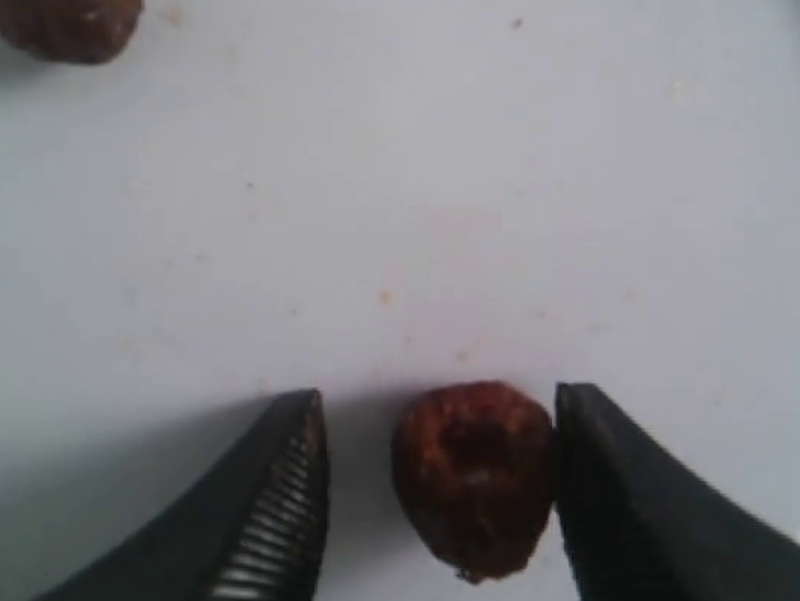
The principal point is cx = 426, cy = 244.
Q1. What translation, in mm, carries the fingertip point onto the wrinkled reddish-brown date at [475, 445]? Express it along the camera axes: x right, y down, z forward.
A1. (5, -3, -13)

